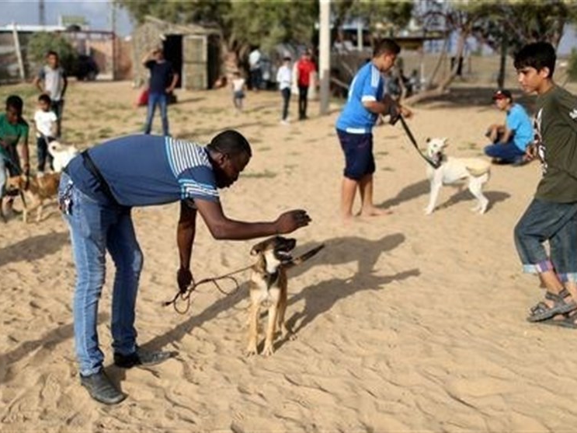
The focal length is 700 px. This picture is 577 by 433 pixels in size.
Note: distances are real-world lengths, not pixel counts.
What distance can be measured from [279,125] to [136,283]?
13367mm

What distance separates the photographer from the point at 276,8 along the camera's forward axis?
2347cm

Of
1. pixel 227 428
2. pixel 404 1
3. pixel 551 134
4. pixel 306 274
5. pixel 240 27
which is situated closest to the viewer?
pixel 227 428

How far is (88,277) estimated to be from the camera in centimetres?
393

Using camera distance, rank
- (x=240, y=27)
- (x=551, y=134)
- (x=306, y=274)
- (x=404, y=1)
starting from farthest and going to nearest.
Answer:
(x=240, y=27), (x=404, y=1), (x=306, y=274), (x=551, y=134)

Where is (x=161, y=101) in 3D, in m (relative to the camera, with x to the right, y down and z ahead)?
(-2.50, -2.25, 13.65)

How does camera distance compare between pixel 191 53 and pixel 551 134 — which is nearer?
pixel 551 134

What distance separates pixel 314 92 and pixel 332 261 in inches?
752

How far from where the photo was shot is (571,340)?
200 inches

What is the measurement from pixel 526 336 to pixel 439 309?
0.74 meters

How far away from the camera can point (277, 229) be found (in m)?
3.58

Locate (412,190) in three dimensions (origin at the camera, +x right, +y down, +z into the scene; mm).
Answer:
(1807, -384, 10166)

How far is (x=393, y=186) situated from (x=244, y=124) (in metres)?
7.92

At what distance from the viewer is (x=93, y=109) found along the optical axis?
20852mm

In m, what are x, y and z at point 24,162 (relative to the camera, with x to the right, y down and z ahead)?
(-3.09, -0.64, 8.14)

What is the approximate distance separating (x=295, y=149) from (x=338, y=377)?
9427mm

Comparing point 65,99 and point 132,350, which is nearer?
point 132,350

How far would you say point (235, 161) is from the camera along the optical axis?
363 centimetres

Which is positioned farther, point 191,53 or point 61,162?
point 191,53

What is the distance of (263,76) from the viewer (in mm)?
31756

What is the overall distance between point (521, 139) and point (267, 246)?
8278 mm

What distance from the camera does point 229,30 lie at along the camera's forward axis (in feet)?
98.7

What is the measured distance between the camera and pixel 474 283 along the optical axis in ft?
20.7
